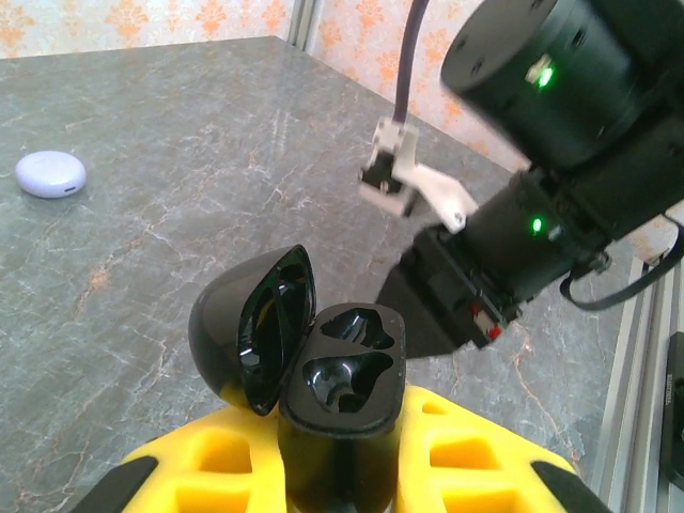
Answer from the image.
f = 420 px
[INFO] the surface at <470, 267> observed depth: 220 mm
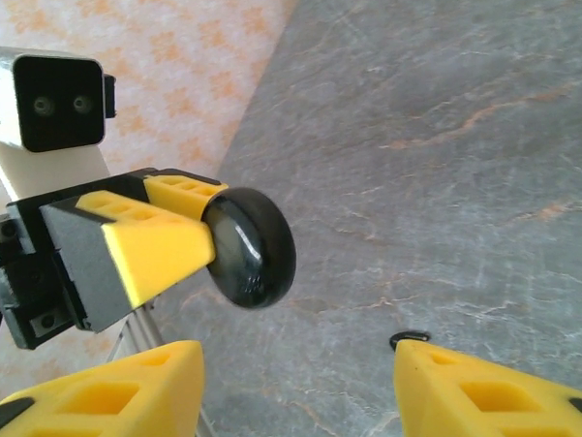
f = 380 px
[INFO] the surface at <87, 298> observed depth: 163 mm
